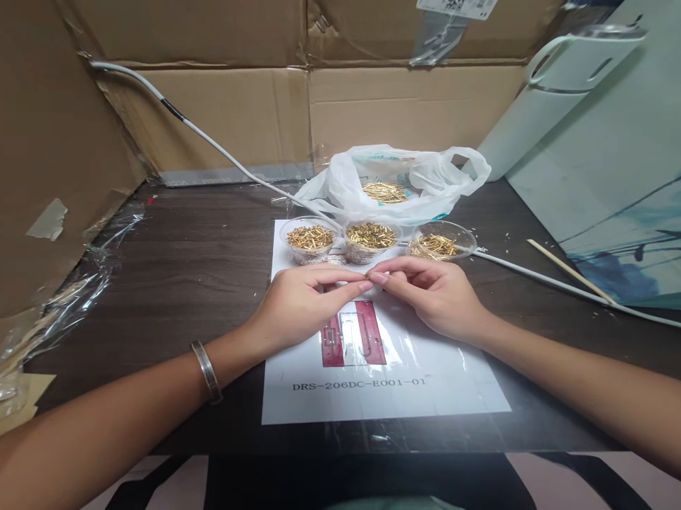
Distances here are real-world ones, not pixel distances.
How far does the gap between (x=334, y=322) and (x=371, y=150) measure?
0.317 m

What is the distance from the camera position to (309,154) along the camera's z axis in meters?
0.355

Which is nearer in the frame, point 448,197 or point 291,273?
point 291,273

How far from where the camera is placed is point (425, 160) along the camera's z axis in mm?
350

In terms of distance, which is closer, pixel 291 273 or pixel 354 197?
pixel 291 273

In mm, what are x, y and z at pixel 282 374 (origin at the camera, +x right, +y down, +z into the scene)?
(-54, 146, 200)

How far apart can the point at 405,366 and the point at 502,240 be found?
26.8cm

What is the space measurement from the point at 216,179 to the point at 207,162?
0.033 meters

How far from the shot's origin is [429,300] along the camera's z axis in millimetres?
192

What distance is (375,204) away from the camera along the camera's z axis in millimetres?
280

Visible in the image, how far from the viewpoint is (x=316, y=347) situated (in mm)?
218

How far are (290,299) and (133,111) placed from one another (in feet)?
1.240

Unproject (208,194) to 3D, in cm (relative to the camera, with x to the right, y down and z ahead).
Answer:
(-22.0, -13.4, 34.2)

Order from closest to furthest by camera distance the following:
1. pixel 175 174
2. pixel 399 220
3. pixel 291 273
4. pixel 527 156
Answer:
pixel 291 273, pixel 399 220, pixel 175 174, pixel 527 156

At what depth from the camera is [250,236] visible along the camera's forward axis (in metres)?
0.301

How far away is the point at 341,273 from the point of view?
0.677 ft

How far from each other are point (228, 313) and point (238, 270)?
0.068m

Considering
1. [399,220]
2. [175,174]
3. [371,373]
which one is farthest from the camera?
[175,174]

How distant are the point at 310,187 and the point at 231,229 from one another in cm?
14.2

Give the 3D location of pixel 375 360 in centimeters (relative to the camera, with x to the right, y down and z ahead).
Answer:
(3.1, 13.3, 22.0)

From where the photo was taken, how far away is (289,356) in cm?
21.0

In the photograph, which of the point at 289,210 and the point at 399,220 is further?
the point at 289,210

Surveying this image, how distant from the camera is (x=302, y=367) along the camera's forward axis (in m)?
0.206
